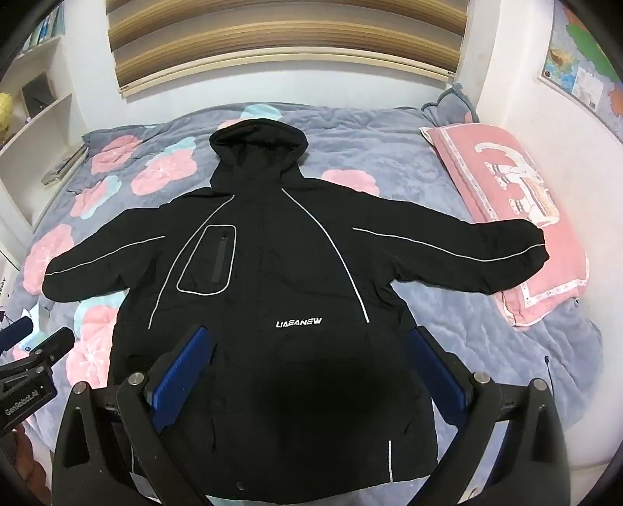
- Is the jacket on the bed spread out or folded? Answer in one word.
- Spread
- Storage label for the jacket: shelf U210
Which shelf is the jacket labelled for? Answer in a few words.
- Shelf U210
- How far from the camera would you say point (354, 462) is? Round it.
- About 25 cm
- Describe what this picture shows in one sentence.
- A black hooded jacket is laid out on a bed with a grey floral cover and a pink pillow, with robot gripper arms visible at the bottom.
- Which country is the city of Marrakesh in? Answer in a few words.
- Morocco
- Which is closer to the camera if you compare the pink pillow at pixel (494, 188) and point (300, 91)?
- The pink pillow at pixel (494, 188)
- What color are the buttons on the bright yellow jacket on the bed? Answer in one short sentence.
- The jacket on the bed is black, not yellow.
